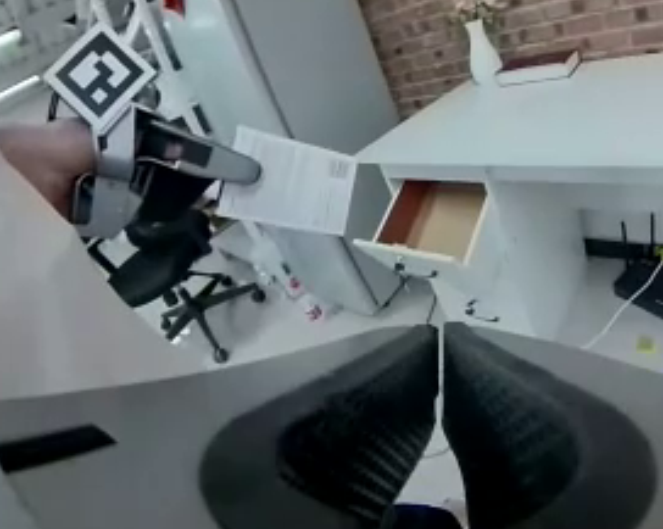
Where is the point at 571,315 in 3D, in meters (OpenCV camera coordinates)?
(0.796, 0.224, 1.139)

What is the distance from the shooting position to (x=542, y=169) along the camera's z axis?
554 millimetres

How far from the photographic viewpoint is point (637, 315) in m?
0.985

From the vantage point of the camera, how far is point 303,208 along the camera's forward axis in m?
0.382

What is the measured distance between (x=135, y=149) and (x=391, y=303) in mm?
1473

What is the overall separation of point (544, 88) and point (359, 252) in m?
0.934

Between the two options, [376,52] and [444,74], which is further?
[376,52]

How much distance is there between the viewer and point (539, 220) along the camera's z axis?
36.32 inches

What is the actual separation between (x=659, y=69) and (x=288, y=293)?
1.846 meters

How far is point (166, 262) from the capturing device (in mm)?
1774

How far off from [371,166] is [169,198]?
1182 mm

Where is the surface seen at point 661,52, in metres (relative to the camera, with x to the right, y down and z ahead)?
(0.900, -0.525, 0.632)

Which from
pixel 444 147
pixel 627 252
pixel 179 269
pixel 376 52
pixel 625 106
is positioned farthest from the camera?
pixel 179 269

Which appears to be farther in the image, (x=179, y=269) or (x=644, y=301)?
(x=179, y=269)

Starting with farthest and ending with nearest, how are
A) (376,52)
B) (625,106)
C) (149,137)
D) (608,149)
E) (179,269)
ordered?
1. (179,269)
2. (376,52)
3. (625,106)
4. (608,149)
5. (149,137)

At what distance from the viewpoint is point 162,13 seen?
1.250 m

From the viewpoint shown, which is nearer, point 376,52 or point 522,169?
point 522,169

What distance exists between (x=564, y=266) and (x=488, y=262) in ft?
1.529

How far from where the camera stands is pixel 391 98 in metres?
1.423

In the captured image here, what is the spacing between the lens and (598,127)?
21.13 inches

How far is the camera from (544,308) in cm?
102.4

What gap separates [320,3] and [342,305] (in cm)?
130.1

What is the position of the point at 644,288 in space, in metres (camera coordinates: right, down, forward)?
(0.998, 0.156, 0.980)
